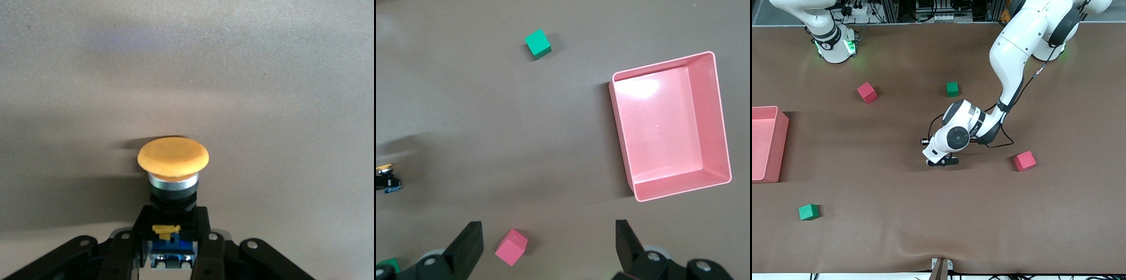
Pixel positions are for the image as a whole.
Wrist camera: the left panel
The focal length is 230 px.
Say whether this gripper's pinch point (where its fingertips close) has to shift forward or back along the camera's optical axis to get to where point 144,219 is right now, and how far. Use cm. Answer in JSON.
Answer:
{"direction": "back", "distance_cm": 2.4}

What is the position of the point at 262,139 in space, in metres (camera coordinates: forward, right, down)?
(0.158, 0.051, -0.002)

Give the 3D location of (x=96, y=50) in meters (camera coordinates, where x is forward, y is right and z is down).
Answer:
(0.110, -0.045, -0.045)

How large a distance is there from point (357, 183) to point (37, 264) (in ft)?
0.806

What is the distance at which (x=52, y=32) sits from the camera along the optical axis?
0.102 meters

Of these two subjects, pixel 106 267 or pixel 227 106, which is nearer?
pixel 106 267

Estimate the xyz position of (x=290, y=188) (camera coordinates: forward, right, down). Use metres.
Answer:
(0.187, 0.085, 0.038)

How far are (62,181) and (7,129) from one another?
41 millimetres

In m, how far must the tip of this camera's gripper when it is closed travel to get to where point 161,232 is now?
0.041

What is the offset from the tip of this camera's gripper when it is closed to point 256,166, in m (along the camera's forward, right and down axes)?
(0.003, 0.060, -0.044)

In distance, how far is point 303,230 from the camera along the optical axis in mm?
220

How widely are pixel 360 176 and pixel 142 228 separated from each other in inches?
7.73

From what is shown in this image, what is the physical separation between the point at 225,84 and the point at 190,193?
6.6 centimetres

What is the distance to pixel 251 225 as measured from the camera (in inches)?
7.75

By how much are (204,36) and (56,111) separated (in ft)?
0.287

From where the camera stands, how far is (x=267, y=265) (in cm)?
9.5

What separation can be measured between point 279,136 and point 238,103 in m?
0.043

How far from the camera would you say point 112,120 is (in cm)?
12.7

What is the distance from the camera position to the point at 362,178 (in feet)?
0.670

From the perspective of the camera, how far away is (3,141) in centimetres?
11.9

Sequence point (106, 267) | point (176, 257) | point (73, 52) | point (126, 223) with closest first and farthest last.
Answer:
1. point (106, 267)
2. point (73, 52)
3. point (176, 257)
4. point (126, 223)

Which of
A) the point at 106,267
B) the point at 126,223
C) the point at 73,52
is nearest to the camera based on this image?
the point at 106,267

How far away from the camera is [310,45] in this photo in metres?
0.134

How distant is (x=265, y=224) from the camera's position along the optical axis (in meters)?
0.202

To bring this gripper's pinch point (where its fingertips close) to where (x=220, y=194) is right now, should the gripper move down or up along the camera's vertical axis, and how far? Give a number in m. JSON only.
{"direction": "up", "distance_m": 0.023}

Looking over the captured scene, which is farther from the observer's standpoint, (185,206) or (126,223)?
(126,223)

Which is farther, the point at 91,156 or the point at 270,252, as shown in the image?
the point at 91,156
